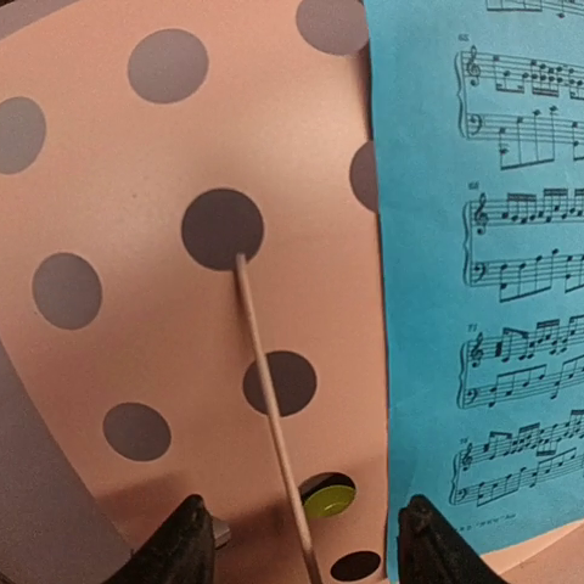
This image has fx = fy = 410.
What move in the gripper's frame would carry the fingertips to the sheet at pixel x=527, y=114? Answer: right 5.9 centimeters, then up 9.6 centimeters, then forward 4.0 centimeters
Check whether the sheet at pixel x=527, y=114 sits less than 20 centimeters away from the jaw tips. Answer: yes
